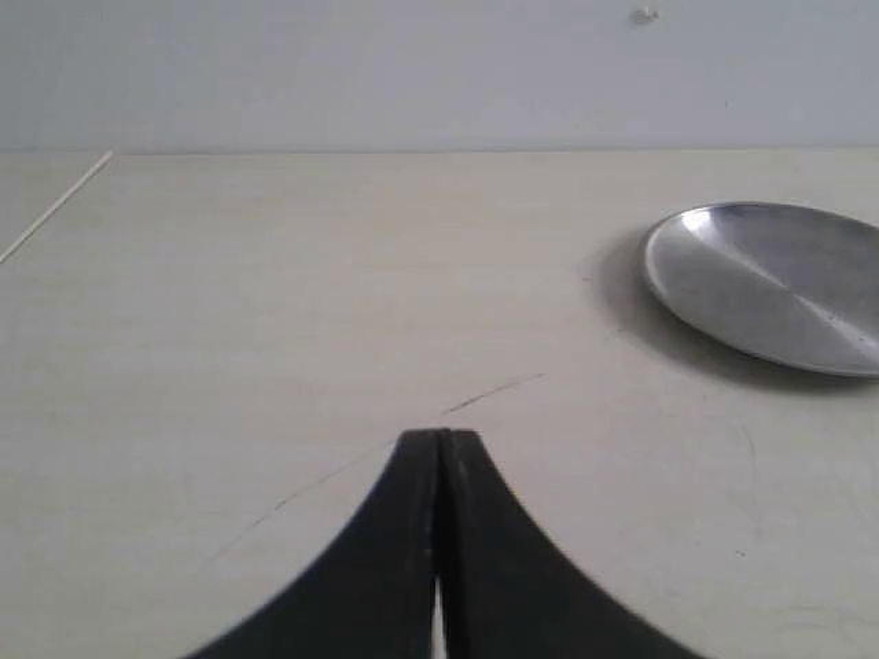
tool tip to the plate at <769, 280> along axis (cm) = 34.7
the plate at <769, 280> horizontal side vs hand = right
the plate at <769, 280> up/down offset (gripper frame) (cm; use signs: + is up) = -8.2
